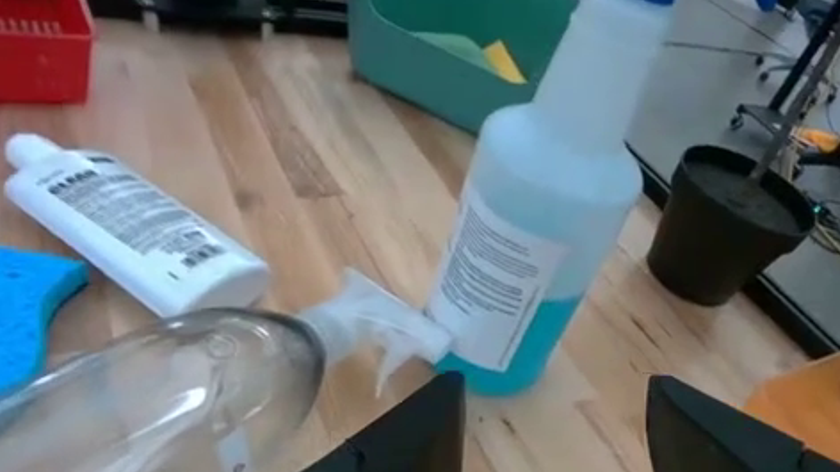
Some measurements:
1. How far to the left or right of where the gripper is pointing is the blue sponge @ (0, 287)? A rough figure will do. Tell me briefly.
To line the gripper up with the blue sponge @ (0, 287), it needs to move 27cm left.
2. Determine if the end effector, advanced 10cm along its pointing direction, would still be short of the blue sponge @ (0, 287). (yes/no)
yes
